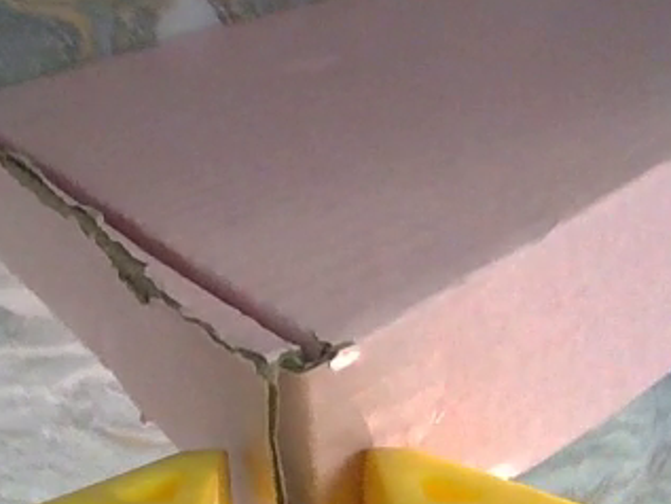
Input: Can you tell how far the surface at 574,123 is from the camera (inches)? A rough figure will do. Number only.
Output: 5
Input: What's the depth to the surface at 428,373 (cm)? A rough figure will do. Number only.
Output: 9
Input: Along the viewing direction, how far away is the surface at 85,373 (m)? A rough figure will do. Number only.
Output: 0.22
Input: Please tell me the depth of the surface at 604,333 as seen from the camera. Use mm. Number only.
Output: 117
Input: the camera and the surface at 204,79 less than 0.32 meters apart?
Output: Yes
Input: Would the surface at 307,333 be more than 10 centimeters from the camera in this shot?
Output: No
